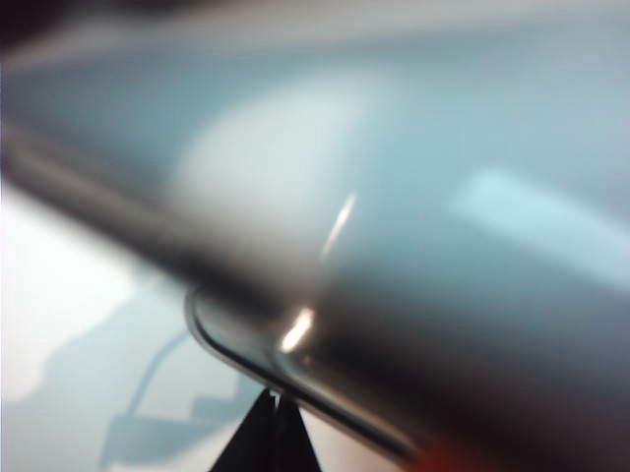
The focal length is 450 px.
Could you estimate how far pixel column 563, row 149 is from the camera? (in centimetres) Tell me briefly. Measured from the camera, pixel column 563, row 149 is 19.6 cm away.
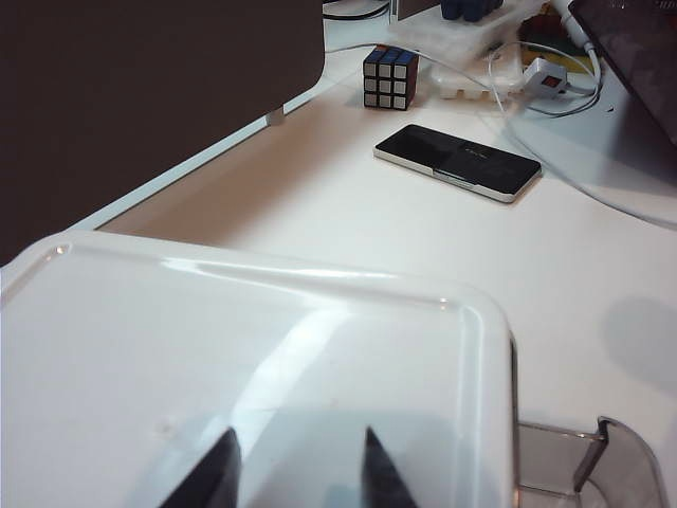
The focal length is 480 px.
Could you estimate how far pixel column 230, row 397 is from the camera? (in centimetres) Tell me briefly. Measured from the camera, pixel column 230, row 397 is 12.6 cm away.
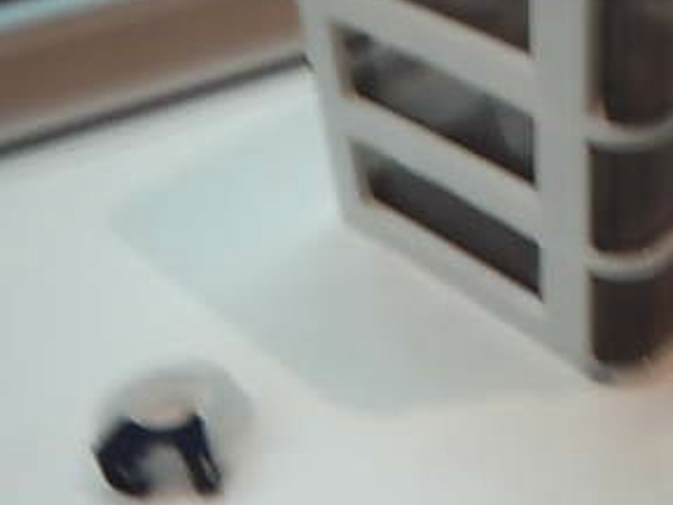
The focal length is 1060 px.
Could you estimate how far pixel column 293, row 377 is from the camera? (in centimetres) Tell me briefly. Measured from the camera, pixel column 293, row 377 is 39.4 cm away.
